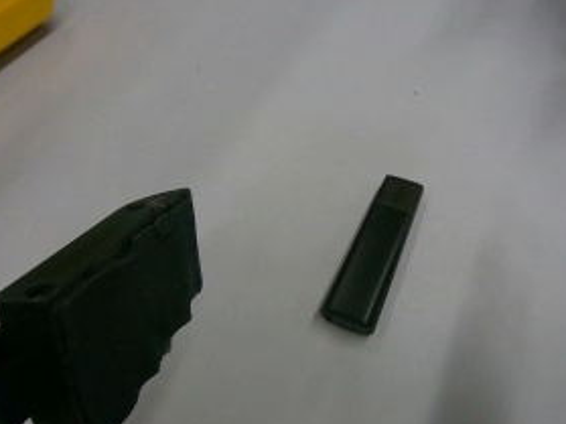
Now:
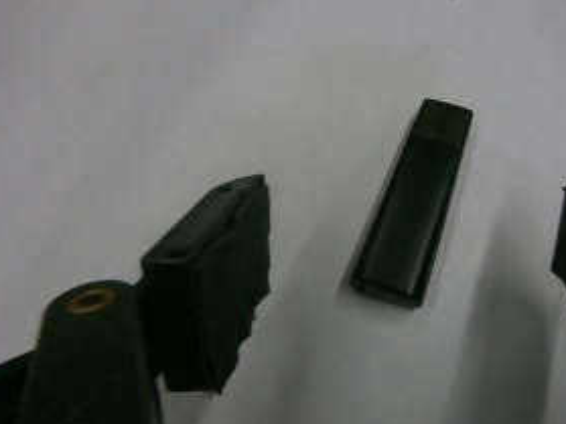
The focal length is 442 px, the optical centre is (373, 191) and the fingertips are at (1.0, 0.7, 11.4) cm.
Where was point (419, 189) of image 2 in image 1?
[377, 244]
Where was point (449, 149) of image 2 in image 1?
[402, 214]
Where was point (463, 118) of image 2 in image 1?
[415, 191]
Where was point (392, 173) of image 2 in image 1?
[358, 231]
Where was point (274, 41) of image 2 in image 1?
[274, 126]
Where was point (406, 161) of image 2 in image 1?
[369, 222]
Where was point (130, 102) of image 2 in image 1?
[157, 171]
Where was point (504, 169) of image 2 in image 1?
[447, 231]
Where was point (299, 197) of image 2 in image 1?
[288, 248]
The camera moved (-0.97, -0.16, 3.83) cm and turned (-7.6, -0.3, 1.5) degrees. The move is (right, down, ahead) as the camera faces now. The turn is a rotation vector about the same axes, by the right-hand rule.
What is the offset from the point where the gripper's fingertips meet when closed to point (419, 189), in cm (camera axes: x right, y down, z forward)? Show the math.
Same point in image 1: (377, 244)
Lens distortion: small
With the camera's turn undone = (377, 244) rotated by (7.6, 0.3, -1.5) degrees = (380, 185)
Parallax in x = 380 - 419 = -39 px
Pixels from centre = 380 - 373 = 7 px
Depth = (focal length * move right - pixels from centre * move ahead) / parallax = (442 * (-0.97) - 7 * 3.83) / (-39) = (-428.74 - 26.81) / (-39) = -455.55 / (-39) = 11.7 cm
Right of the camera = (x - centre x) * depth / focal length = (419 - 373) * 11.7 / 442 = 1.2 cm
Down from the camera = (y - centre y) * depth / focal length = (189 - 191) * 11.7 / 442 = -0.1 cm
Offset = (right, down, depth) - fingertips = (1.2, -0.1, 11.7) - (1.0, 0.7, 11.4) = (0.2, -0.8, 0.3) cm
Between the fingers? maybe
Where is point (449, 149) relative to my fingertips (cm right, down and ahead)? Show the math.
Same point in image 1: (402, 214)
Lens distortion: small
With the camera's turn undone = (402, 214) rotated by (7.6, 0.3, -1.5) degrees = (404, 154)
Parallax in x = 404 - 449 = -45 px
Pixels from centre = 404 - 373 = 31 px
Depth = (focal length * move right - pixels from centre * move ahead) / parallax = (442 * (-0.97) - 31 * 3.83) / (-45) = (-428.74 - 118.73) / (-45) = -547.47 / (-45) = 12.2 cm
Right of the camera = (x - centre x) * depth / focal length = (449 - 373) * 12.2 / 442 = 2.1 cm
Down from the camera = (y - centre y) * depth / focal length = (149 - 191) * 12.2 / 442 = -1.2 cm
Offset = (right, down, depth) - fingertips = (2.1, -1.2, 12.2) - (1.0, 0.7, 11.4) = (1.1, -1.9, 0.8) cm
Between the fingers? maybe
